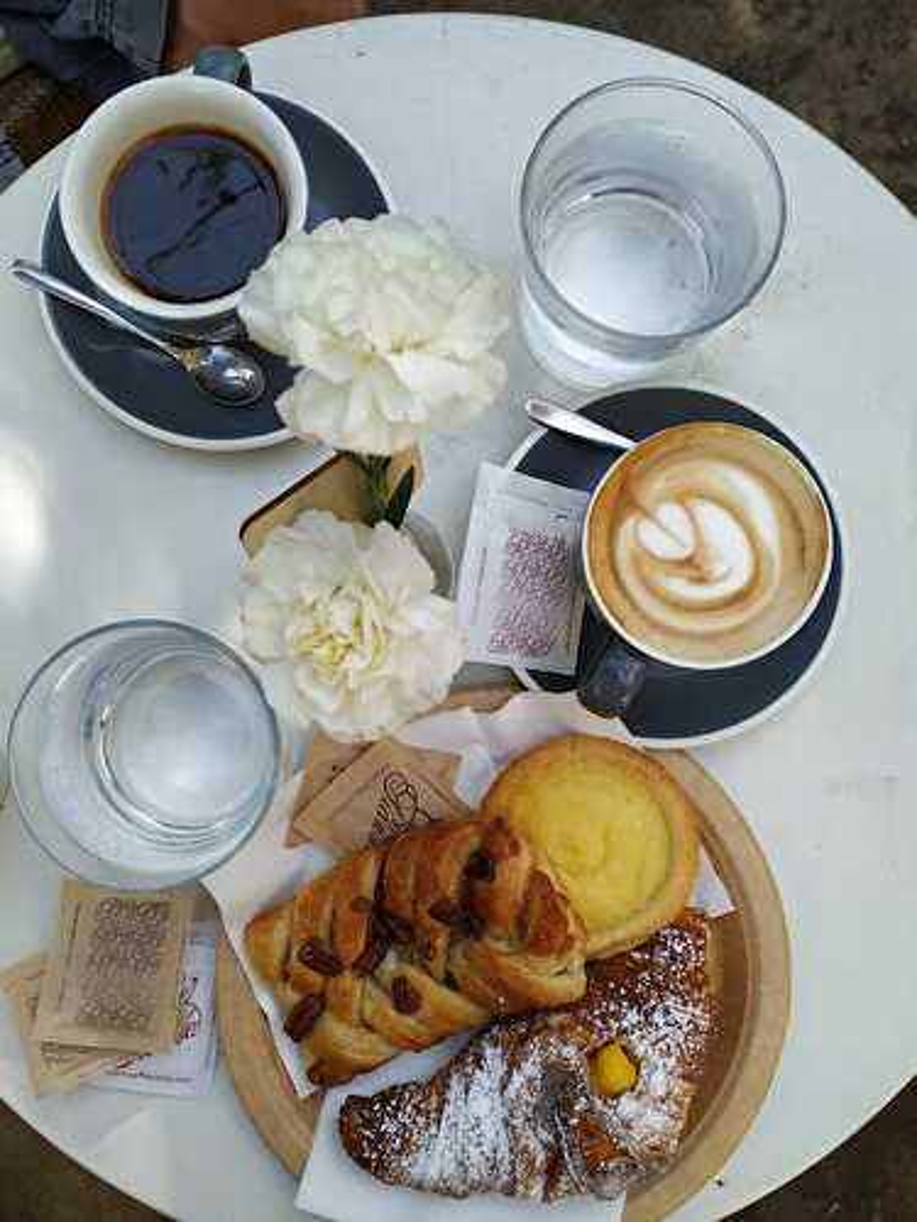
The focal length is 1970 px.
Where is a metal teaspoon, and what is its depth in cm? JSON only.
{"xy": [196, 360], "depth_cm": 72.7}
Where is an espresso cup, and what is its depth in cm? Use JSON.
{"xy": [700, 556], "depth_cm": 71.8}
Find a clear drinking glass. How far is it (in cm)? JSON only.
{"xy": [644, 226], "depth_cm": 76.8}
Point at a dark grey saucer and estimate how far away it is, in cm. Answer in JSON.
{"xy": [157, 375], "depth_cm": 74.0}
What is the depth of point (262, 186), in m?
0.719
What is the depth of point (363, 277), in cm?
54.8
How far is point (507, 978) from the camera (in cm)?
72.3
